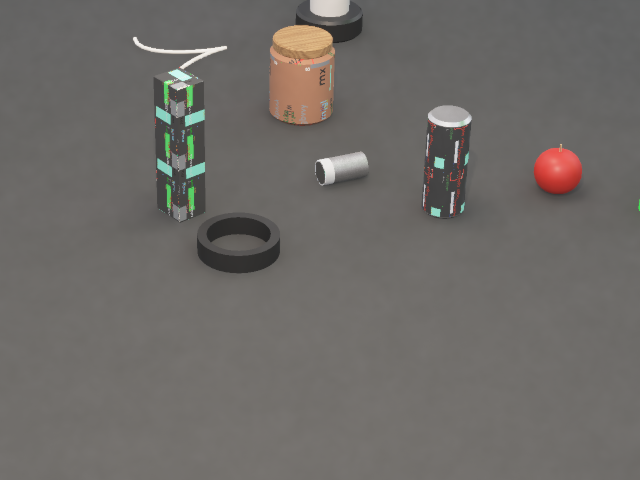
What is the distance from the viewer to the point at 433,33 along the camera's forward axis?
245.5 centimetres

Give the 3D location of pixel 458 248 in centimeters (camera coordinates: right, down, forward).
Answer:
(16.6, 1.0, 192.6)

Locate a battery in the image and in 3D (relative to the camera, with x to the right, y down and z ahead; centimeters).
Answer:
[341,168], at (2.7, -9.1, 203.4)

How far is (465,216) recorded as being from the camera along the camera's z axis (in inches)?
78.37

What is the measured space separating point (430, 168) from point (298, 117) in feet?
0.931

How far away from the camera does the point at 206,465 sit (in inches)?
61.85

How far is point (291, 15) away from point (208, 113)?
35.6 centimetres

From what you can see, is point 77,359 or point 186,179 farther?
point 186,179

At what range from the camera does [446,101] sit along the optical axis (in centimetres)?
225.9

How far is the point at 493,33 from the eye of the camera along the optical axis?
8.073 ft

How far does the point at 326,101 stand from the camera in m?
2.176

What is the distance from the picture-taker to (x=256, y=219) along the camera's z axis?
1924mm

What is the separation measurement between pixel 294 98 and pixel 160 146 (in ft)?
0.935

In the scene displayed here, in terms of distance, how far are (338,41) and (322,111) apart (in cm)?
26.4

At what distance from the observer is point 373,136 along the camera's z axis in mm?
2164

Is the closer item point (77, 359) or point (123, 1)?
point (77, 359)

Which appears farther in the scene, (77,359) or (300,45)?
(300,45)

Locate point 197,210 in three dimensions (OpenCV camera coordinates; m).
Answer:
(-0.150, -0.036, 1.969)
